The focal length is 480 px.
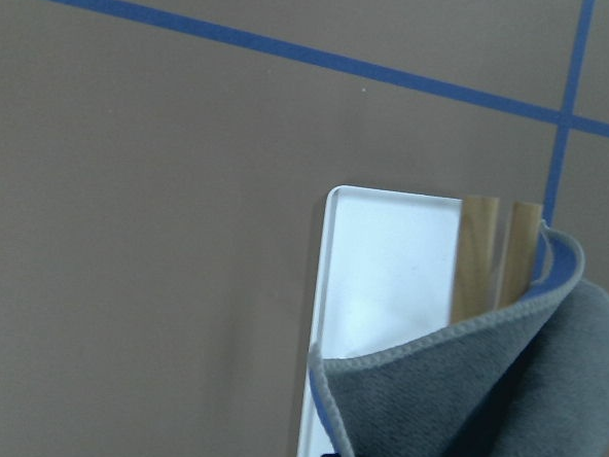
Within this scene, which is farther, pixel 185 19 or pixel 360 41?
pixel 360 41

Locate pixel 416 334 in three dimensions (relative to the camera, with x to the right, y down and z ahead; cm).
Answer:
(8.0, 7.5, 34.2)

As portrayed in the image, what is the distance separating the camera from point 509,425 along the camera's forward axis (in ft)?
0.571

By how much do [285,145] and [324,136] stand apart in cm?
2.7

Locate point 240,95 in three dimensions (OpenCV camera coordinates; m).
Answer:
(-0.041, -0.084, 0.303)

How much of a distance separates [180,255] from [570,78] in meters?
0.307

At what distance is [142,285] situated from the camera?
0.303m

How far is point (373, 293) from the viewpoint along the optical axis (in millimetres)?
332

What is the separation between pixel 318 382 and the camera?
17.1cm

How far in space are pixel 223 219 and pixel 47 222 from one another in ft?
0.341

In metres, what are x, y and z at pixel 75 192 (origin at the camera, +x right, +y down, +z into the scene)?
(-0.138, -0.021, 0.290)

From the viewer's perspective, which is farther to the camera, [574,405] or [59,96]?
[59,96]

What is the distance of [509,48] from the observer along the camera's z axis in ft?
1.108

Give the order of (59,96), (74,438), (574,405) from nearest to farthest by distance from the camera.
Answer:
(574,405)
(59,96)
(74,438)

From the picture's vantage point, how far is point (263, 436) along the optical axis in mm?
329

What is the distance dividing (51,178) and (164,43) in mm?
105

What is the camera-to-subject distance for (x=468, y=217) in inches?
8.02

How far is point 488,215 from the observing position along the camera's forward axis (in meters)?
0.202

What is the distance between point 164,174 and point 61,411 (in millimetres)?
161

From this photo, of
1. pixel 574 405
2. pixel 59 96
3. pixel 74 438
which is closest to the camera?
pixel 574 405

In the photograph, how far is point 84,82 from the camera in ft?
0.935

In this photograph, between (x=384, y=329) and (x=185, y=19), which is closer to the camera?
(x=185, y=19)

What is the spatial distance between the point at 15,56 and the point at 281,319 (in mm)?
225
